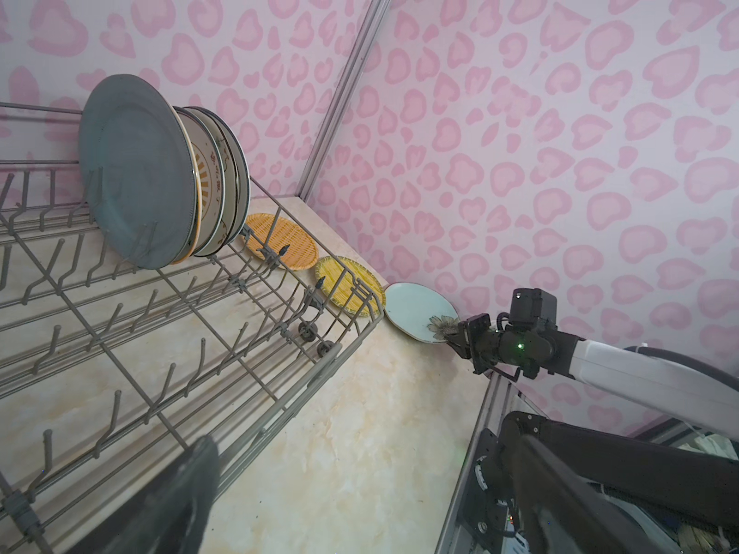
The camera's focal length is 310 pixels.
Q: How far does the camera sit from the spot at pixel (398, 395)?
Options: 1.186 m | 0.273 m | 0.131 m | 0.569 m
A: 0.569 m
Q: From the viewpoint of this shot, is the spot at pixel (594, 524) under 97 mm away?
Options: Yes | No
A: Yes
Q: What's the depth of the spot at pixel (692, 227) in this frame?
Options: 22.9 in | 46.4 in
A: 22.9 in
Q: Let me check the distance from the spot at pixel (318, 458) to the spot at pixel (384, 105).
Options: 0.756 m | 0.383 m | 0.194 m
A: 0.756 m
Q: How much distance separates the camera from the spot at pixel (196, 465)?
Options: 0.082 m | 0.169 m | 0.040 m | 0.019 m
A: 0.082 m
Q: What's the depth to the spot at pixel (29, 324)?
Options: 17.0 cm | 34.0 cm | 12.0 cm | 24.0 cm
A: 34.0 cm
